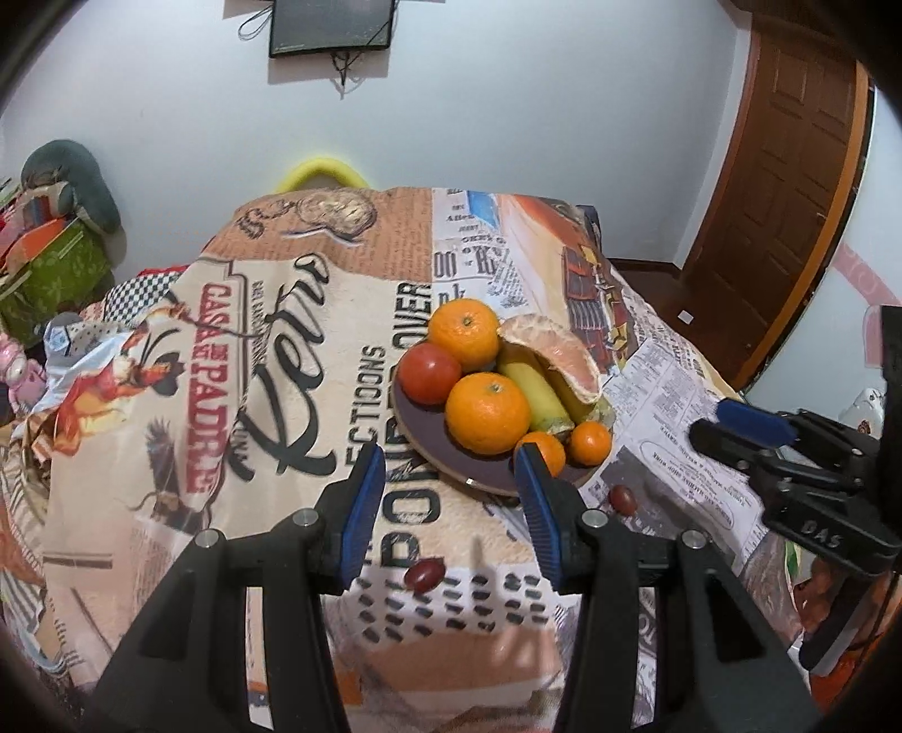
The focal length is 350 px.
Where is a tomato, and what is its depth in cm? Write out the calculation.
Location: (427, 370)
Endpoints: (410, 398), (443, 349)
Size in the image = sqrt((443 - 410)^2 + (398 - 349)^2) = 59 px
True size ≈ 4.7 cm
Distance from the camera = focal length * true size / size in the image = 350 * 4.7 / 59 = 27.9 cm
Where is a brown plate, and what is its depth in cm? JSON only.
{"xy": [421, 423], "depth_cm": 26.0}
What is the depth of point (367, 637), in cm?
15.3
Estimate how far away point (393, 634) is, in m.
0.157
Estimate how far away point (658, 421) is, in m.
0.306
